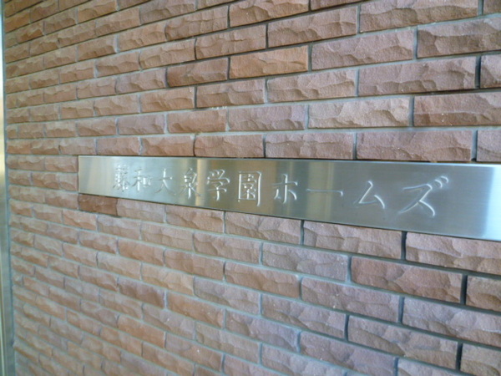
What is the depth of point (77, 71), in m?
1.358
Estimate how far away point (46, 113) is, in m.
1.485
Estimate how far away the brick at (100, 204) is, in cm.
135.4
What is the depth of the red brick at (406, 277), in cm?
79.5
